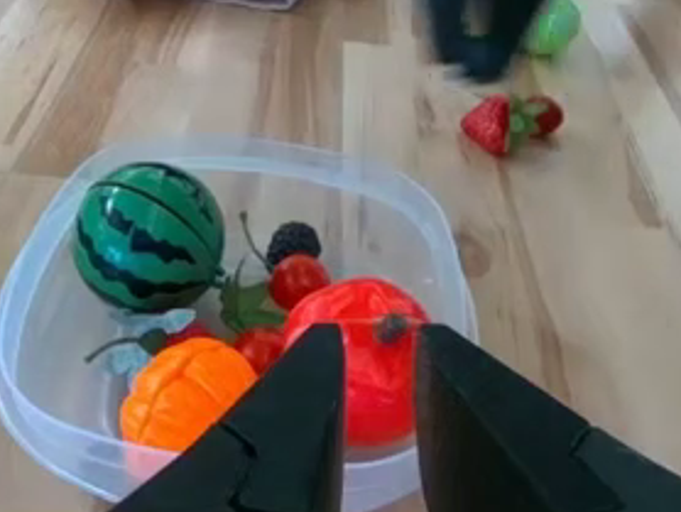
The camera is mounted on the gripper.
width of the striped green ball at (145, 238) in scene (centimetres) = 6
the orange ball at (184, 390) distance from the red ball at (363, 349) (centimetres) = 6
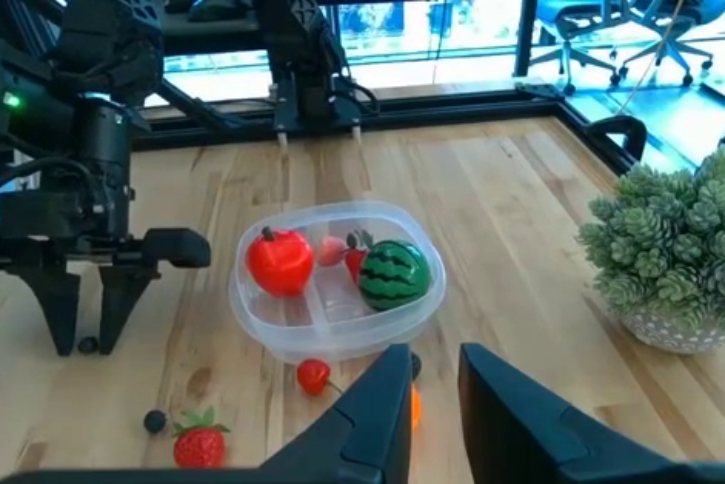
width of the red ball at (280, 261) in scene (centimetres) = 6
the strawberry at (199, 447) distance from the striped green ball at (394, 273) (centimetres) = 19
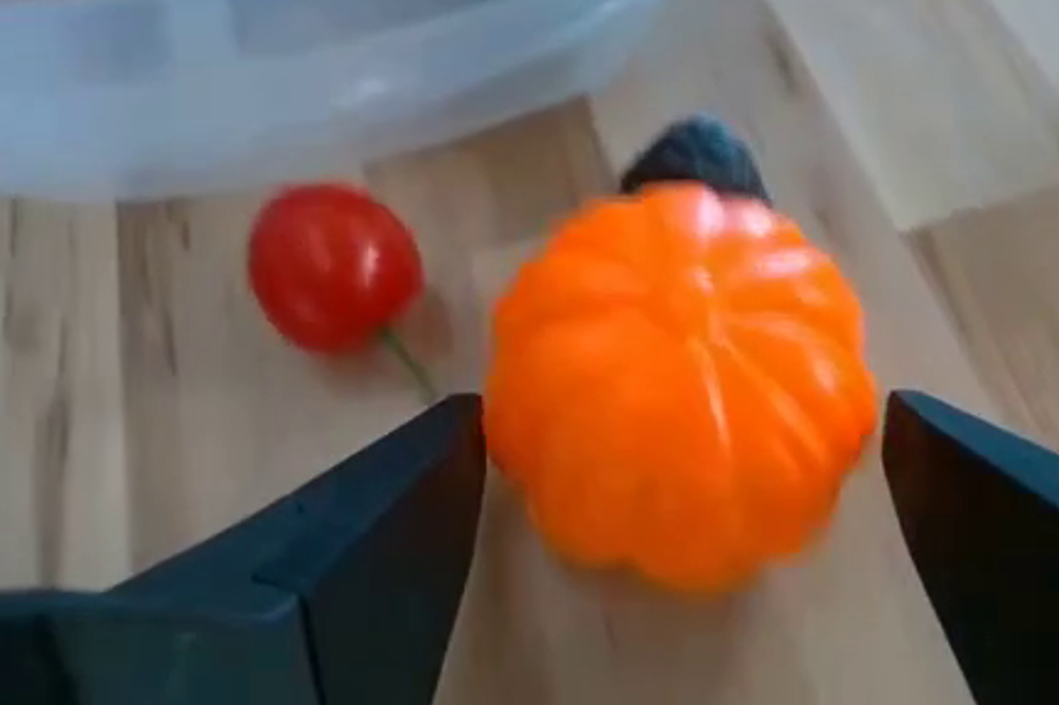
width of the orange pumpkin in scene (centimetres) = 5
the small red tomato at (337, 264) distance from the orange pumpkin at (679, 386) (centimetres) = 6
